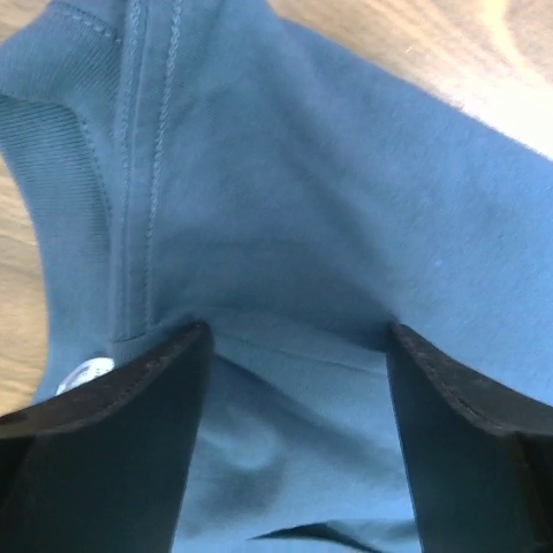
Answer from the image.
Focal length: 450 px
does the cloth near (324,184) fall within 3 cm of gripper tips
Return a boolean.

False

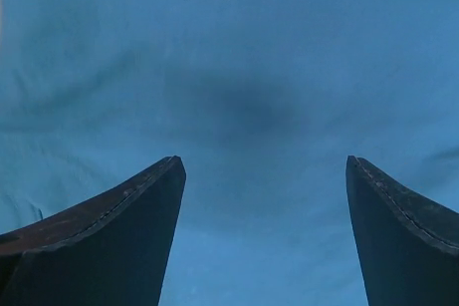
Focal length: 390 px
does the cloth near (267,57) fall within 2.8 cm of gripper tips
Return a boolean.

False

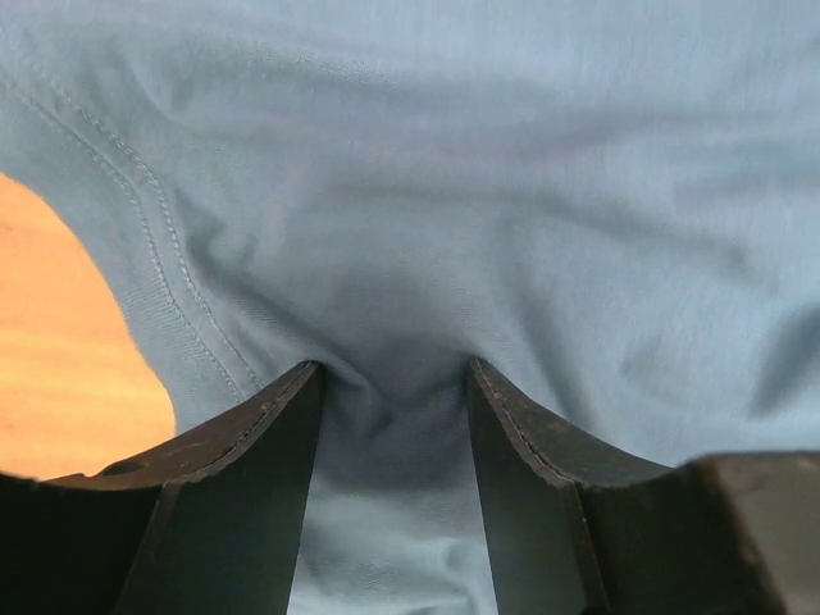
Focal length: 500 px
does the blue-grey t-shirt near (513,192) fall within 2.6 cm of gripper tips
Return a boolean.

False

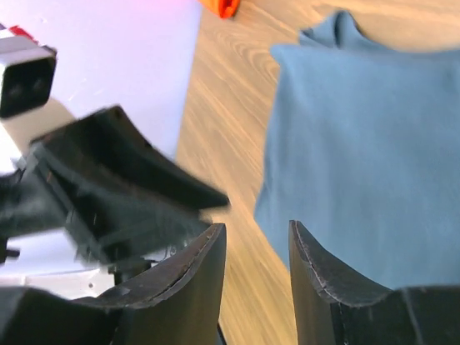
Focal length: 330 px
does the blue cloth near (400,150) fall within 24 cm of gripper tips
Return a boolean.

True

